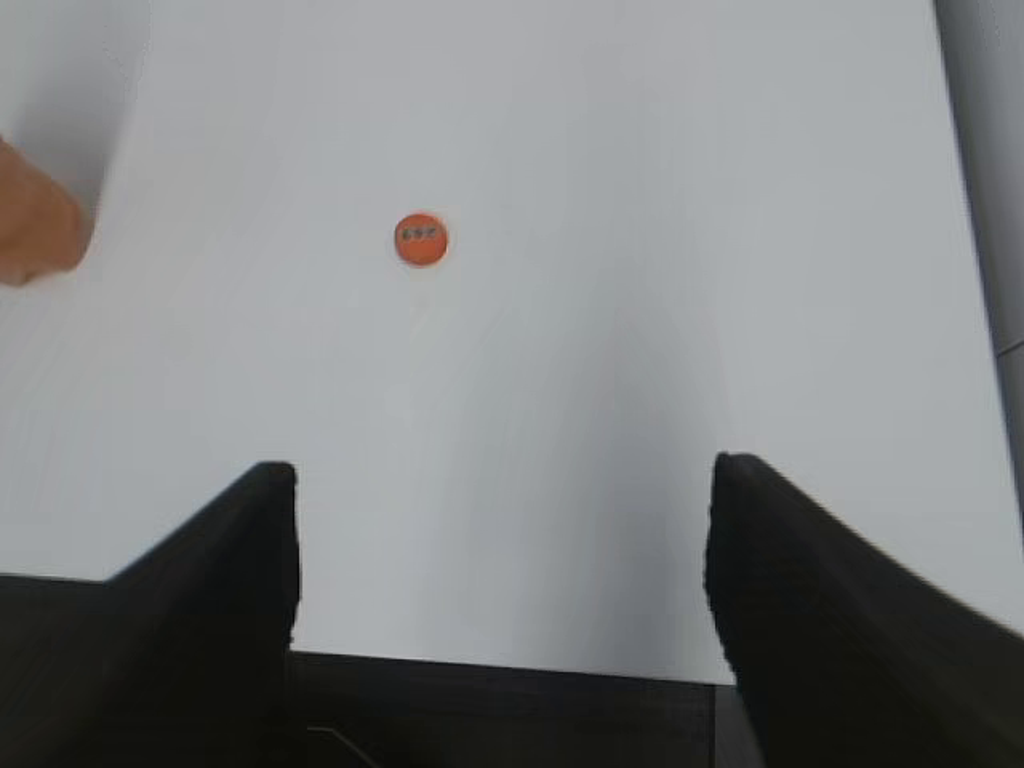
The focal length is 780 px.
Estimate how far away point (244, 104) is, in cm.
48.0
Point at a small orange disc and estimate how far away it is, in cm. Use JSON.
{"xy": [418, 239], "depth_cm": 44.5}
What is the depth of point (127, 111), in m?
0.475
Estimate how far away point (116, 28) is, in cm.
49.5
